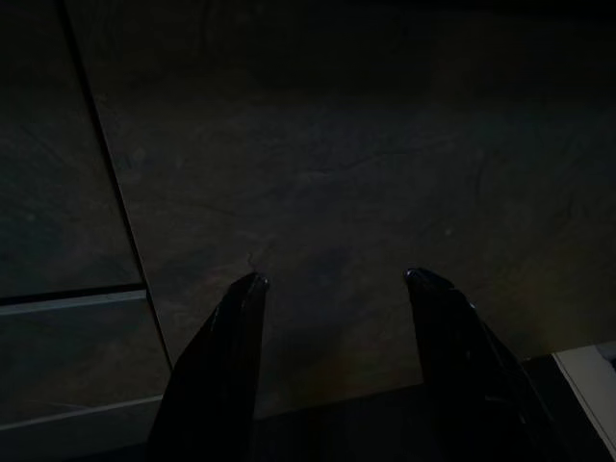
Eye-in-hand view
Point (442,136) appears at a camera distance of 175 mm.
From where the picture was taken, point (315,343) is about 301 mm away.
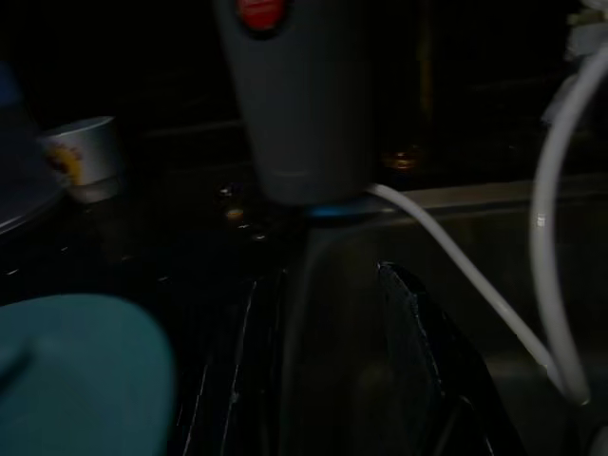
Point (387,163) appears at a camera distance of 362 mm.
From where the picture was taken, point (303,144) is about 301 mm away.
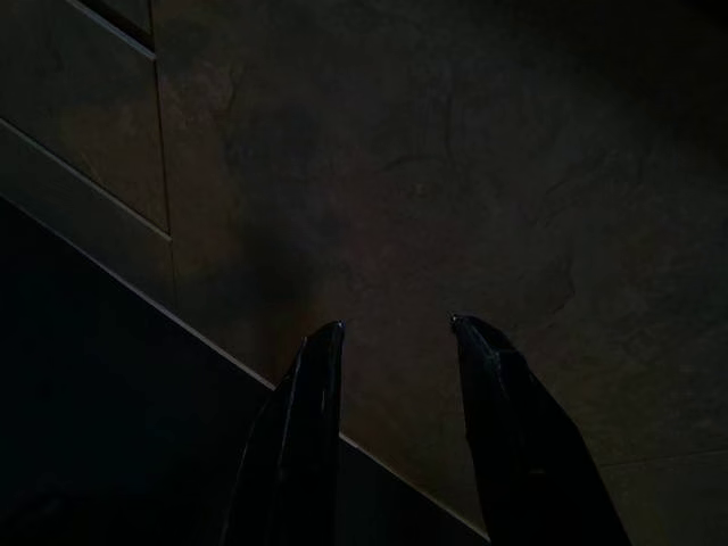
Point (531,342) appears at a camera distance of 267 mm.
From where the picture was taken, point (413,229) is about 264 mm away.
